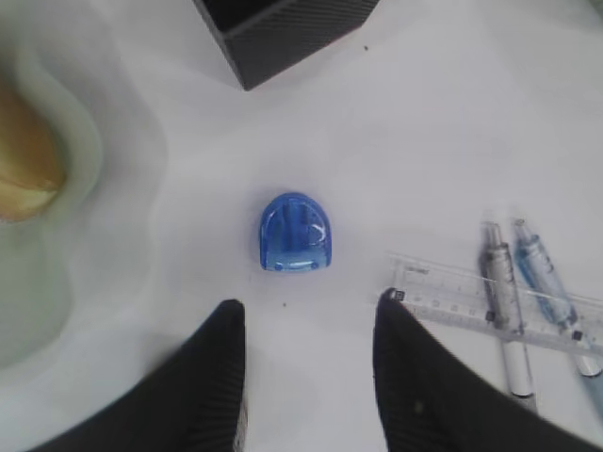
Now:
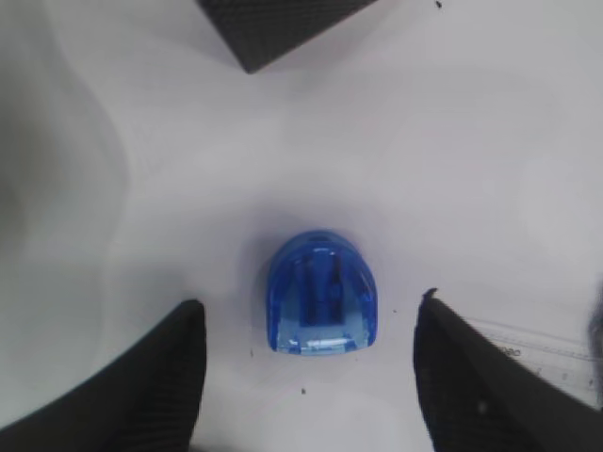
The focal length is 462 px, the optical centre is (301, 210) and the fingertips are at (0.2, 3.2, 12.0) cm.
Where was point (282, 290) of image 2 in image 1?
[269, 229]
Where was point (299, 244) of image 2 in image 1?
[279, 199]
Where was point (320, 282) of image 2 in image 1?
[294, 223]
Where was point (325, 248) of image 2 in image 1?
[297, 199]
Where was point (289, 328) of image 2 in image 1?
[274, 254]
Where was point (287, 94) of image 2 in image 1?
[270, 105]
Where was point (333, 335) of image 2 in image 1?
[303, 259]
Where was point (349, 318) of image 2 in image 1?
[313, 248]
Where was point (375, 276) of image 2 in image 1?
[330, 219]
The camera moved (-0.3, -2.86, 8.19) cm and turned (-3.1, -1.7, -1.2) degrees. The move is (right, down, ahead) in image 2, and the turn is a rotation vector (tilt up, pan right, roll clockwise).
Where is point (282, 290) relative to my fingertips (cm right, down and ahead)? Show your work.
Match in image 1: (269, 229)
Lens distortion: small
With the camera's turn undone = (269, 229) rotated by (3.1, 1.7, 1.2) degrees = (283, 203)
Disparity in y = 203 - 290 = -87 px
Pixels from centre = 203 - 210 = -7 px
Depth = (focal length × move down - pixels from centre × move ahead) / disparity = (462 × (-2.86) - (-7) × 8.19) / (-87) = (-1321.32 - (-57.33)) / (-87) = -1263.99 / (-87) = 14.5 cm
Right of the camera = (x - centre x) × depth / focal length = (282 - 301) × 14.5 / 462 = -0.6 cm
Down from the camera = (y - centre y) × depth / focal length = (290 - 210) × 14.5 / 462 = 2.5 cm
Offset = (right, down, depth) - fingertips = (-0.6, 2.5, 14.5) - (0.2, 3.2, 12.0) = (-0.8, -0.7, 2.5) cm
Between the fingers? no
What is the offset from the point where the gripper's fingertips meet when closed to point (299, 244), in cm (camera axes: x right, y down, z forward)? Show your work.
Match in image 1: (279, 199)
Lens distortion: small
With the camera's turn undone = (279, 199) rotated by (3.1, 1.7, 1.2) degrees = (293, 174)
Disparity in y = 174 - 244 = -70 px
Pixels from centre = 174 - 210 = -36 px
Depth = (focal length × move down - pixels from centre × move ahead) / disparity = (462 × (-2.86) - (-36) × 8.19) / (-70) = (-1321.32 - (-294.84)) / (-70) = -1026.48 / (-70) = 14.7 cm
Right of the camera = (x - centre x) × depth / focal length = (299 - 301) × 14.7 / 462 = -0.1 cm
Down from the camera = (y - centre y) × depth / focal length = (244 - 210) × 14.7 / 462 = 1.1 cm
Offset = (right, down, depth) - fingertips = (-0.1, 1.1, 14.7) - (0.2, 3.2, 12.0) = (-0.3, -2.1, 2.7) cm
Between the fingers? no
